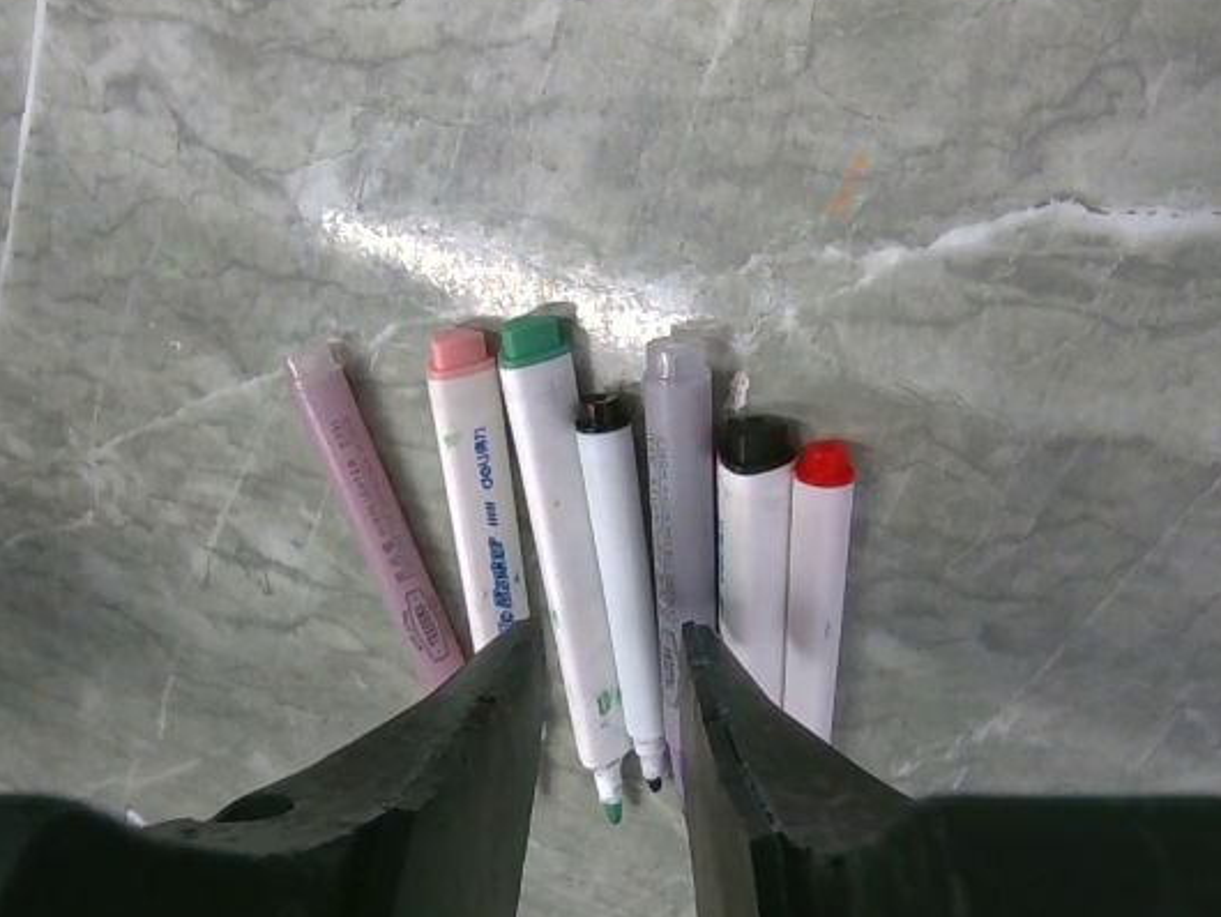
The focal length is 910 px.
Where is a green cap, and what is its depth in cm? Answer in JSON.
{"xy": [533, 339], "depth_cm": 15.6}
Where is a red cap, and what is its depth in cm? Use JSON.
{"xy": [823, 466], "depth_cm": 14.6}
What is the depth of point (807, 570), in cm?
15.5
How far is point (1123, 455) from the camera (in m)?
0.14
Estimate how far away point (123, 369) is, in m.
0.21
